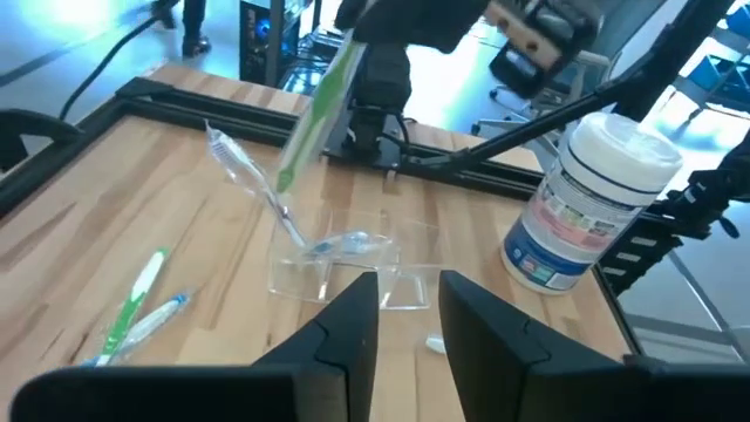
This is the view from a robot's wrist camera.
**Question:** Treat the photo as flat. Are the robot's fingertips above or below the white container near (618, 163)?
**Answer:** below

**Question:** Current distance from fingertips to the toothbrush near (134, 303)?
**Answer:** 335 mm

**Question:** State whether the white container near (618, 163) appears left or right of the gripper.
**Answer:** right

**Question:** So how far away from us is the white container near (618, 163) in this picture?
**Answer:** 367 mm

